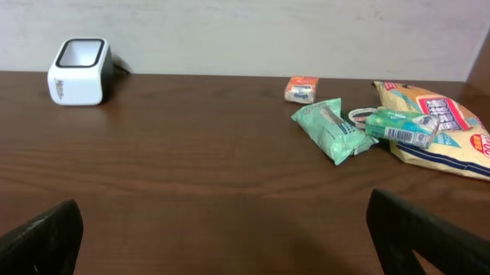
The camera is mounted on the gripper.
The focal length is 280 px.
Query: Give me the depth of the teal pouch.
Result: 37.6 cm.
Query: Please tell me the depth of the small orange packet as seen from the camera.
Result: 50.1 cm.
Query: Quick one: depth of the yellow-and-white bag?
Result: 37.6 cm.
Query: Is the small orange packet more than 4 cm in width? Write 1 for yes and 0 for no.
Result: 1
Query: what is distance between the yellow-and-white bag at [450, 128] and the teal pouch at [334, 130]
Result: 16.0 cm.
